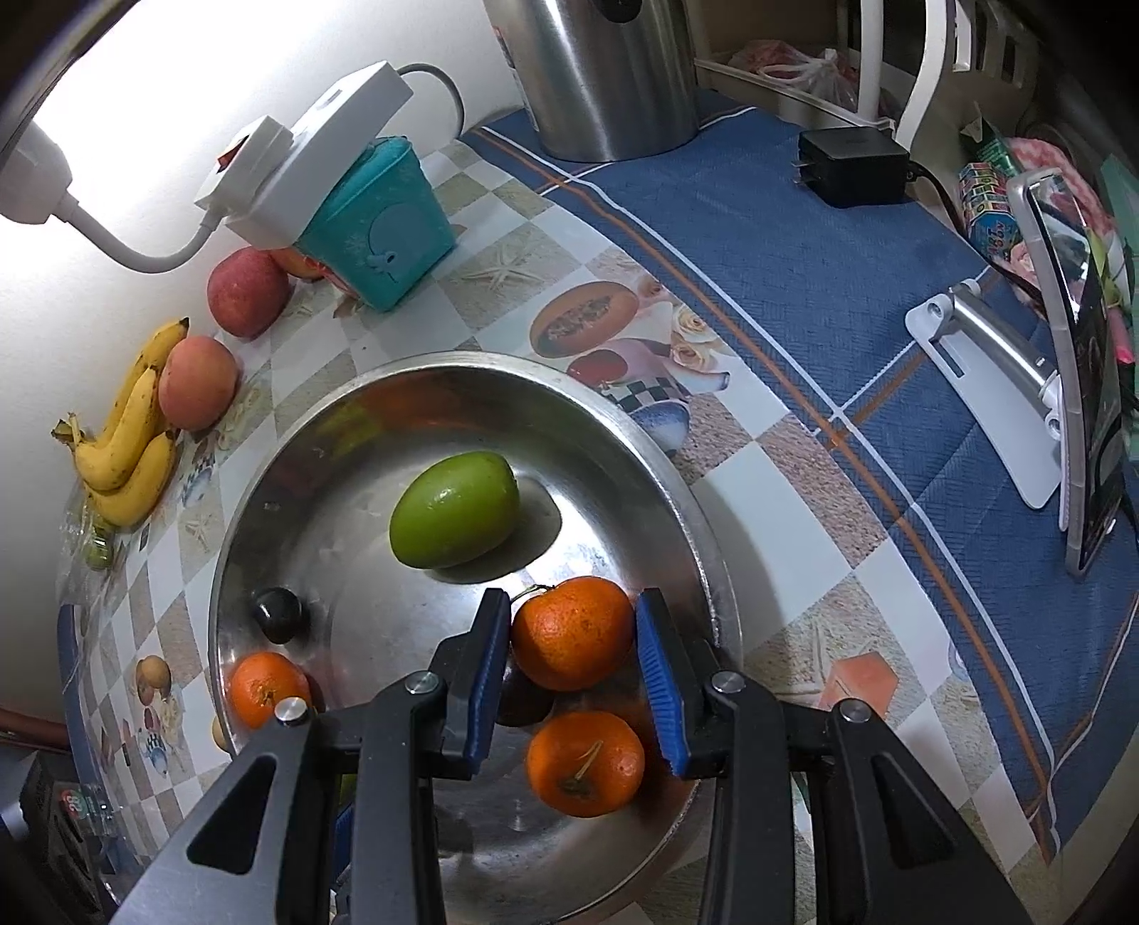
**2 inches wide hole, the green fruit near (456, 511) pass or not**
Yes.

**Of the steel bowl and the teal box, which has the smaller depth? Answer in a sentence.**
Checking the steel bowl against the teal box, the one with less depth is the steel bowl.

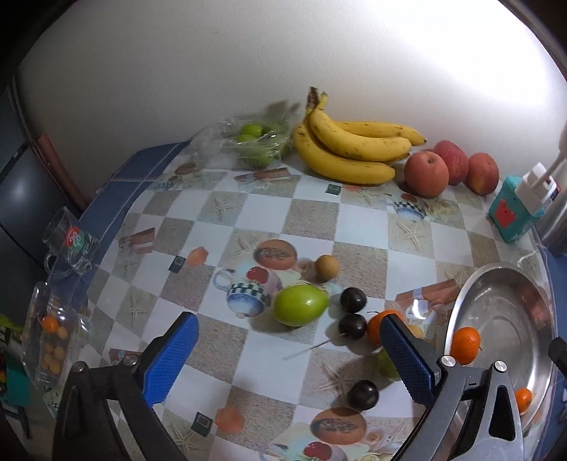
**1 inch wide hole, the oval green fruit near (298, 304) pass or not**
No.

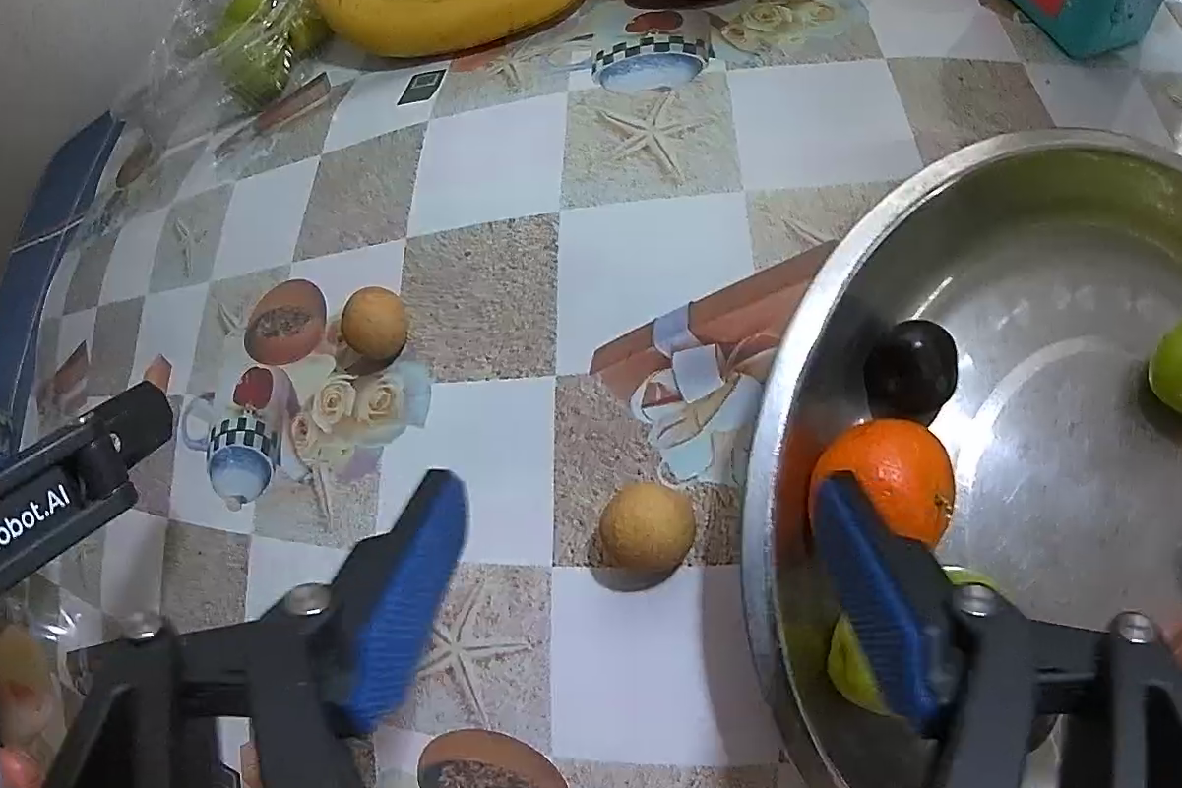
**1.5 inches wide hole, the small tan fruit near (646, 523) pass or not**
Yes.

